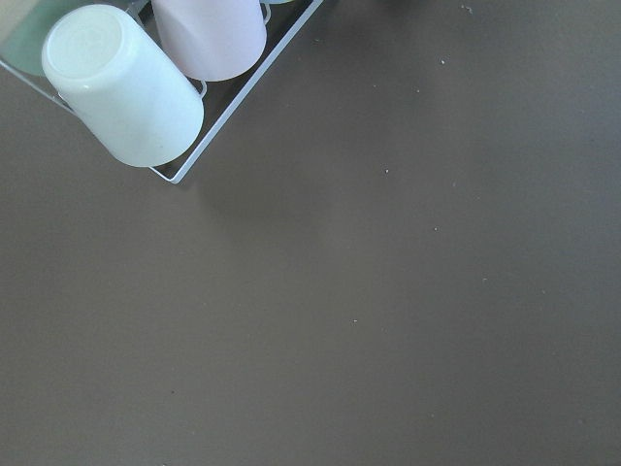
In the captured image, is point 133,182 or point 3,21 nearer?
point 3,21

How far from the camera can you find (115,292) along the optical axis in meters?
0.389

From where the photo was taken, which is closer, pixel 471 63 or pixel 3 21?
pixel 3 21

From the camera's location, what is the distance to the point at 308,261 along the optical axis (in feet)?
1.275

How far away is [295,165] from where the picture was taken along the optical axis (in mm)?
395

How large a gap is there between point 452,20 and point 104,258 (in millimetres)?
372

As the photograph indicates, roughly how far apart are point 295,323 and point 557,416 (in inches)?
9.15

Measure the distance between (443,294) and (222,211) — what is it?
20.3 cm

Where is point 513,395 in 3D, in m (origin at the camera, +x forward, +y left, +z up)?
(0.378, -0.170, -0.134)

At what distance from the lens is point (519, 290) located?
15.14 inches

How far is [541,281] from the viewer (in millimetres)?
385

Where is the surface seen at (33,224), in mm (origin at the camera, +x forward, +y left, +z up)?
(394, 243, 10)

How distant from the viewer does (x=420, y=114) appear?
397 millimetres

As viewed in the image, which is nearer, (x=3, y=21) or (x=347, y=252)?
(x=3, y=21)

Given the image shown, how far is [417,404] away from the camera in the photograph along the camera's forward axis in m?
0.379

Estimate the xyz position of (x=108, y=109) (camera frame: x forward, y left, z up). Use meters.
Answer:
(0.254, 0.114, 0.071)

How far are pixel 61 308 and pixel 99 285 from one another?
38 millimetres

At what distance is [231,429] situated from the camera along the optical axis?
0.379 meters

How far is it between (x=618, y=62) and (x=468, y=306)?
255mm

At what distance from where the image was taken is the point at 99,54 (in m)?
0.240

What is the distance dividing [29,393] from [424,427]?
0.336 m
